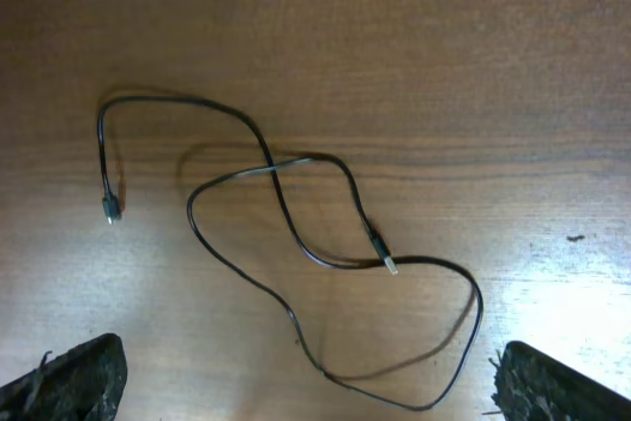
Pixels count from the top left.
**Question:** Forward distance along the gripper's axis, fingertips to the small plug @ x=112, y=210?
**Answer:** approximately 21.2 cm

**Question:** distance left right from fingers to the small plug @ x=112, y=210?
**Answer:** 16.5 cm to the left

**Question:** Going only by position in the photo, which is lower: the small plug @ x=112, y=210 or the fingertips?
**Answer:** the fingertips

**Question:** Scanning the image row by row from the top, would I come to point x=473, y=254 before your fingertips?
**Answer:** yes

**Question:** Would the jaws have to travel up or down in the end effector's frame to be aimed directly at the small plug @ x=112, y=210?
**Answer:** down

